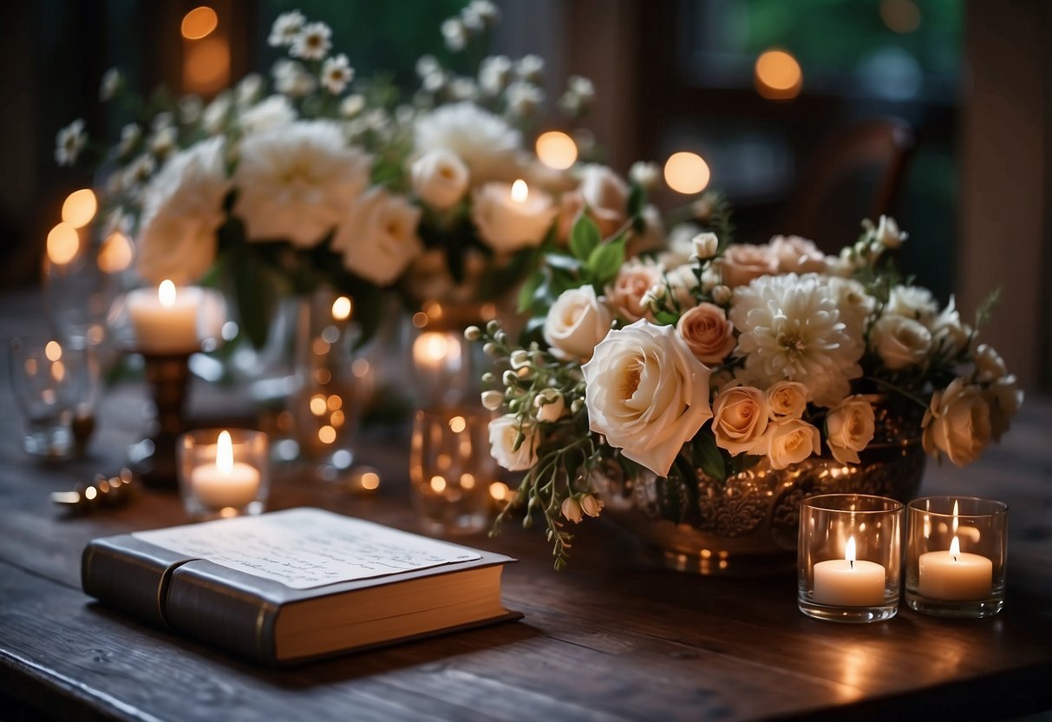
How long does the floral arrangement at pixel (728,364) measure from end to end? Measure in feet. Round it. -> 1
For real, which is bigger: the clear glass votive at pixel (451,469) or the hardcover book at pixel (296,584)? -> hardcover book
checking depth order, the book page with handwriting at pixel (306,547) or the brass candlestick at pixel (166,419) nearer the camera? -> book page with handwriting
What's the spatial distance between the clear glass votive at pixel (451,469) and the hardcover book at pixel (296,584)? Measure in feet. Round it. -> 1
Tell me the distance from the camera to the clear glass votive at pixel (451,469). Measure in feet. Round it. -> 5
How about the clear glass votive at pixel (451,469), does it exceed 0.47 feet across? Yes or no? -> no
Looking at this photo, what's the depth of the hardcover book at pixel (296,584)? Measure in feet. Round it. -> 4
